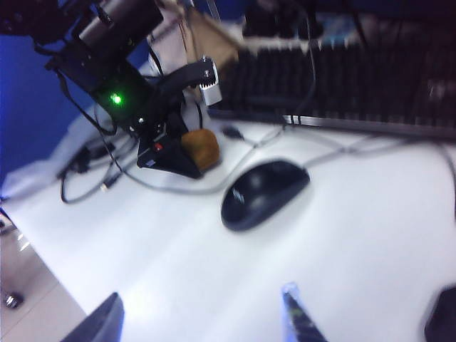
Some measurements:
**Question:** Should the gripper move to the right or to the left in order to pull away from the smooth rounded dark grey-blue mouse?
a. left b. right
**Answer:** a

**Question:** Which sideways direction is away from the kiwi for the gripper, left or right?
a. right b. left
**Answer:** a

